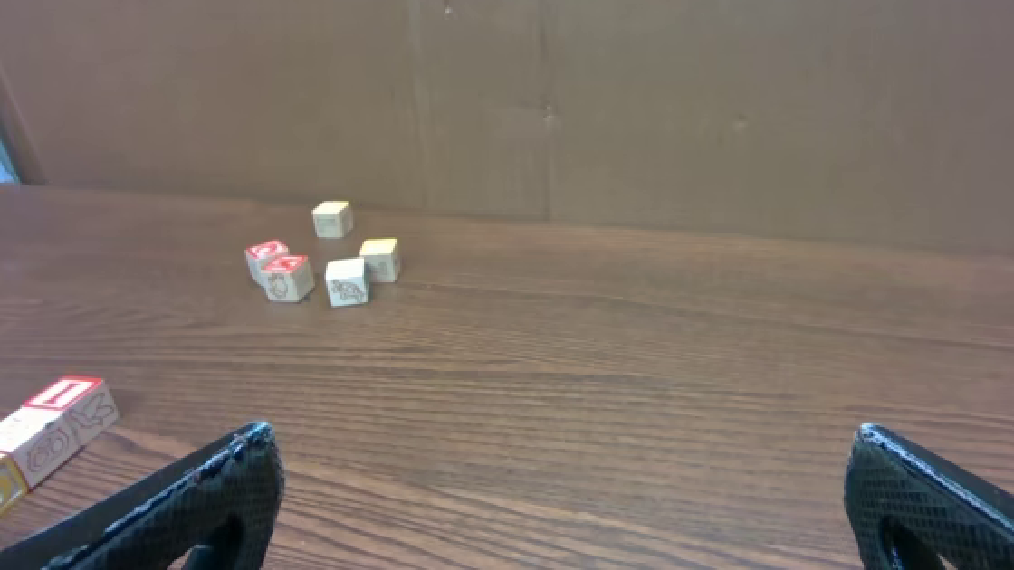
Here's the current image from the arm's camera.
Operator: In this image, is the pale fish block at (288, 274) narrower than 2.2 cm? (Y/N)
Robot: N
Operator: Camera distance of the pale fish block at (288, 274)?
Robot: 49.5 cm
